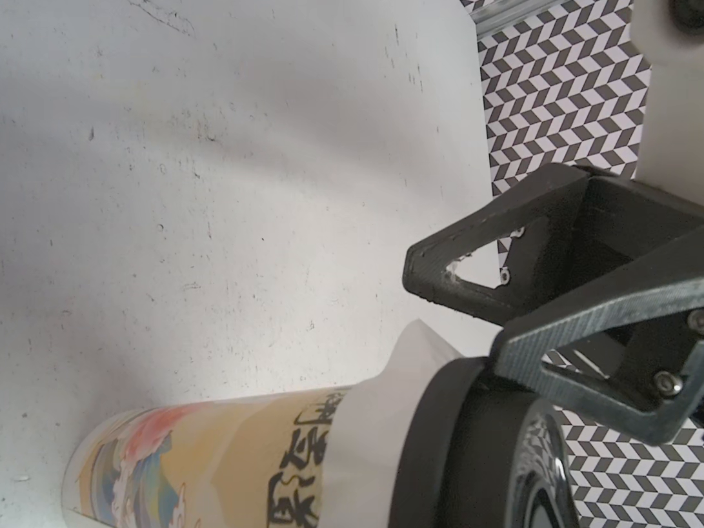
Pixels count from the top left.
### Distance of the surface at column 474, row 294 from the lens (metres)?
Approximately 0.168 m

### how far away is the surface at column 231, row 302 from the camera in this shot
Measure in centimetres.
Approximately 26.9 cm

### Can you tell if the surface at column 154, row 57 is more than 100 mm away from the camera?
Yep

